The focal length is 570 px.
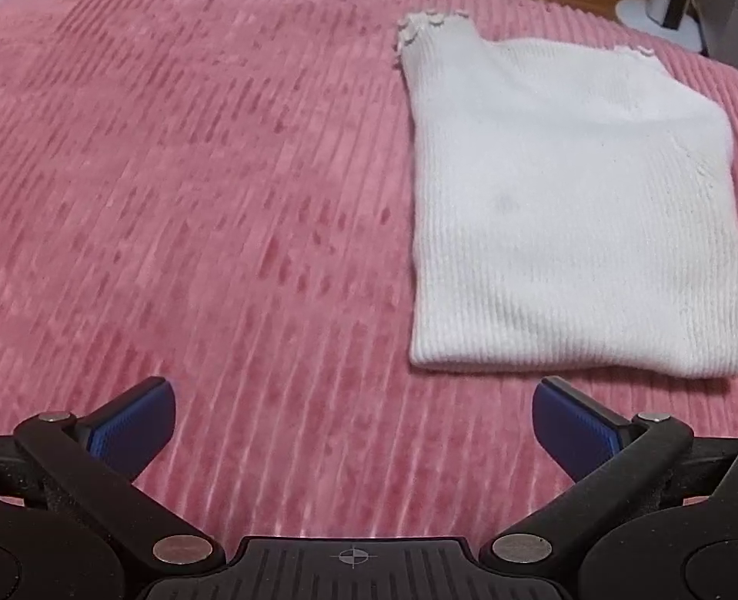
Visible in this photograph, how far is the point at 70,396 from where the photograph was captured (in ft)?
0.95

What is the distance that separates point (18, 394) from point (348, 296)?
0.20 meters

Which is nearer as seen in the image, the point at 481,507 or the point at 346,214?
the point at 481,507

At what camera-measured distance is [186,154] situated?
38.5 centimetres

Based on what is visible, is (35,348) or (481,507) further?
(35,348)

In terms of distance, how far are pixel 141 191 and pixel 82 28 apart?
0.24 meters

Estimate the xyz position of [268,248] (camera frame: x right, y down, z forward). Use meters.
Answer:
(-0.059, -0.030, 0.339)

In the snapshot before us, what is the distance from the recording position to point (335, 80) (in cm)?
42.5

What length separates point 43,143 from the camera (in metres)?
0.39

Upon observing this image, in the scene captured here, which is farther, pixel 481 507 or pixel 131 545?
pixel 481 507

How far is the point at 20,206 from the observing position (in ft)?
1.18

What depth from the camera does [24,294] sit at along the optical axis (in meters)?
0.32

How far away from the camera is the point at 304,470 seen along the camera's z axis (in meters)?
0.27

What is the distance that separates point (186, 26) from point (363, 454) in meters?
0.40

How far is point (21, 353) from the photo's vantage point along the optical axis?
0.30 meters

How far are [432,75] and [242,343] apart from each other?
0.708 feet

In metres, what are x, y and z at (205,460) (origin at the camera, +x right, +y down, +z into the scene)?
(-0.081, 0.082, 0.274)

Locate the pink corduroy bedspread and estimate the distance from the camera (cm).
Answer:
(81, 197), 36.5 cm
